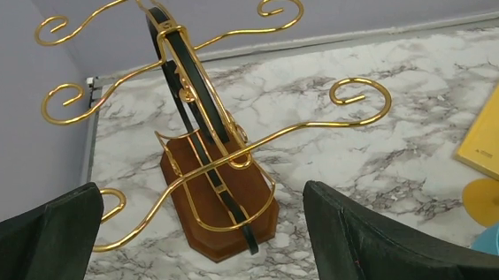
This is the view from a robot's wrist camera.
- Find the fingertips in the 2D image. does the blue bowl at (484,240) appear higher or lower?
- lower
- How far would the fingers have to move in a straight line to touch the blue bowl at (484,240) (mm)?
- 301mm
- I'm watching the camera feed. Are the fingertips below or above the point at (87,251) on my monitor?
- above
